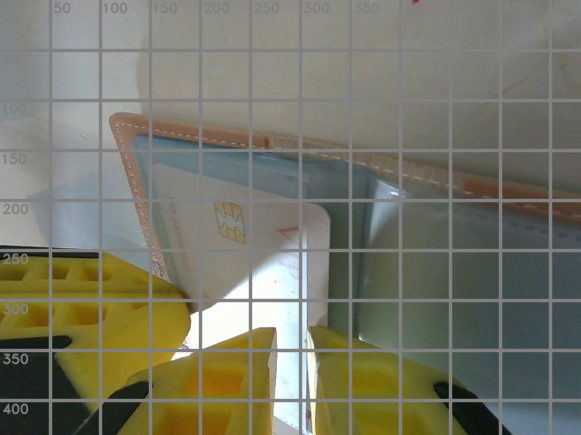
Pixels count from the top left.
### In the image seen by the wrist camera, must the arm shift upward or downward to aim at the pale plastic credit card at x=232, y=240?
Up

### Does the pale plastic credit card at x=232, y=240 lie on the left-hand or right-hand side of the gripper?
Left

